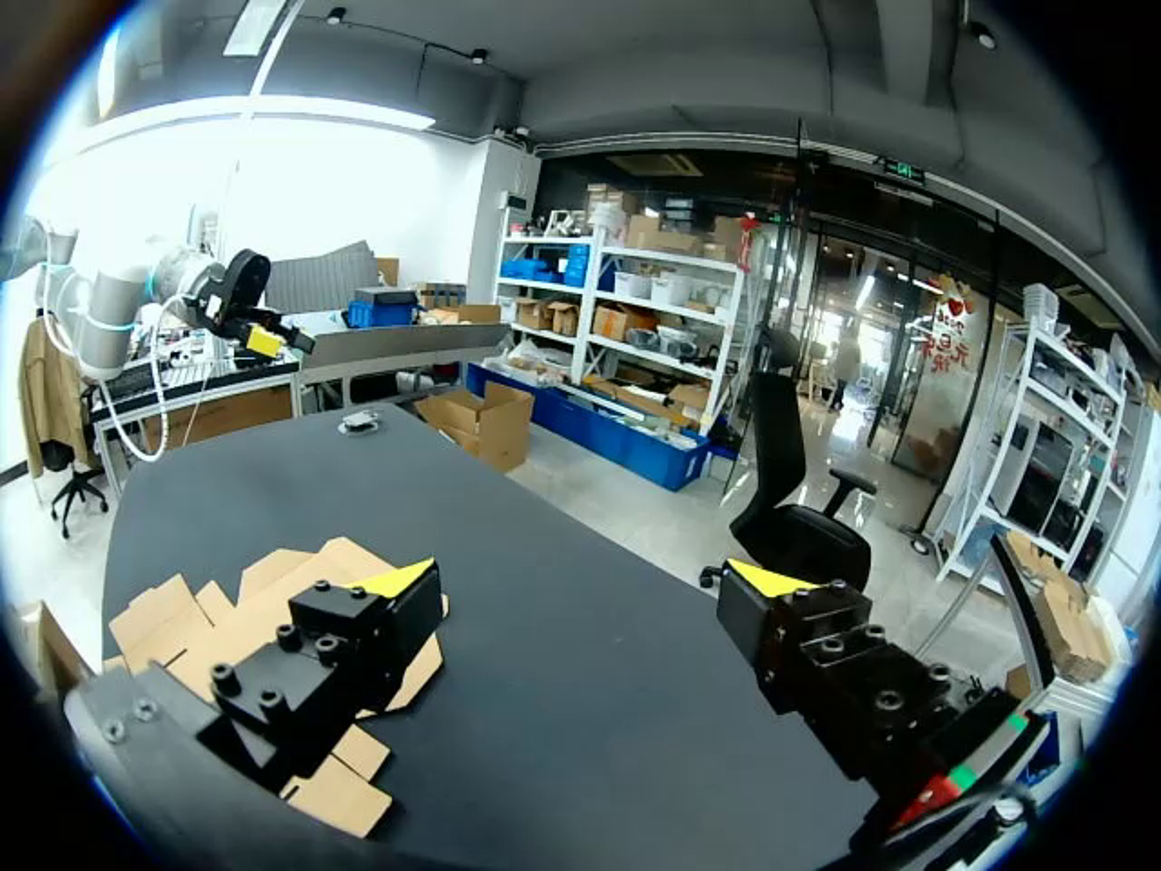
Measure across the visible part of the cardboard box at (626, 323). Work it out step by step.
Physical size ~ 42.6 cm
Opposite edges: (596, 317), (651, 329)
Size in the image = sqrt((651 - 596)**2 + (329 - 317)**2) = 56 px
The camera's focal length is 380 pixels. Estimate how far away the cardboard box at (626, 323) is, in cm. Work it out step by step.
Depth = focal length * physical size / size in the image = 380 * 42.6 / 56 = 289.1 cm
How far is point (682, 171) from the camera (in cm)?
325.8
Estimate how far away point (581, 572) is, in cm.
45.9
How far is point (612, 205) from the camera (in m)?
2.539
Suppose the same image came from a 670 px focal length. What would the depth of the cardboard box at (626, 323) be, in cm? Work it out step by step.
Depth = focal length * physical size / size in the image = 670 * 42.6 / 56 = 509.7 cm
